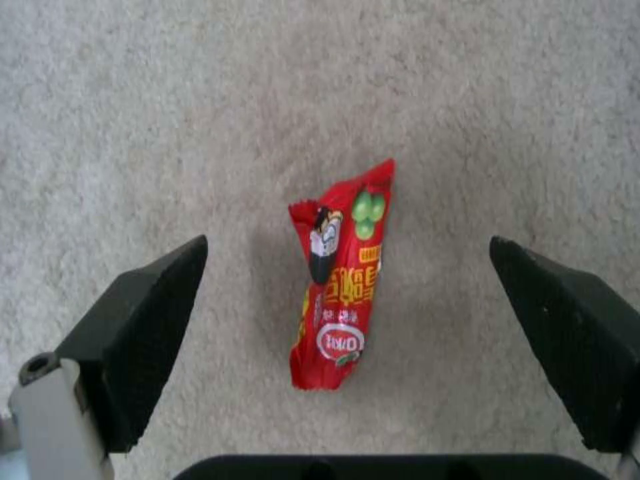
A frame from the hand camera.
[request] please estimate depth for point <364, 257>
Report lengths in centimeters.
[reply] roughly 13.0cm
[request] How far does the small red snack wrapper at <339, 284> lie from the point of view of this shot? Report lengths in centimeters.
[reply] roughly 13.1cm
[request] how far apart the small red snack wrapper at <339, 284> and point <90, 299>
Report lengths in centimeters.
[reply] roughly 12.0cm
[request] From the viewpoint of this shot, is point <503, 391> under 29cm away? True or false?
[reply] true
